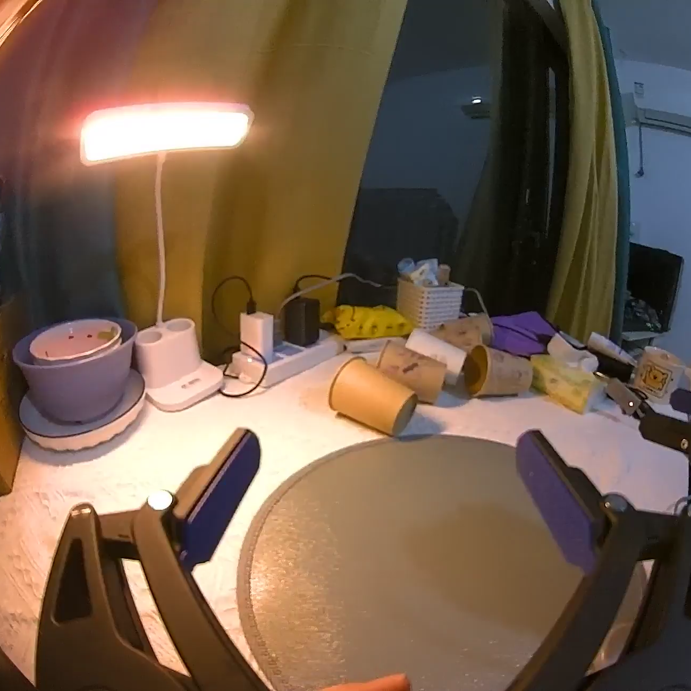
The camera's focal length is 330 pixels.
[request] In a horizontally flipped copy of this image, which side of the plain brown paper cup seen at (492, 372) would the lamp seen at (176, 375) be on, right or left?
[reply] right
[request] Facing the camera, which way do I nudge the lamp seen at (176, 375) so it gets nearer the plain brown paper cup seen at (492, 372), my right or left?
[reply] left
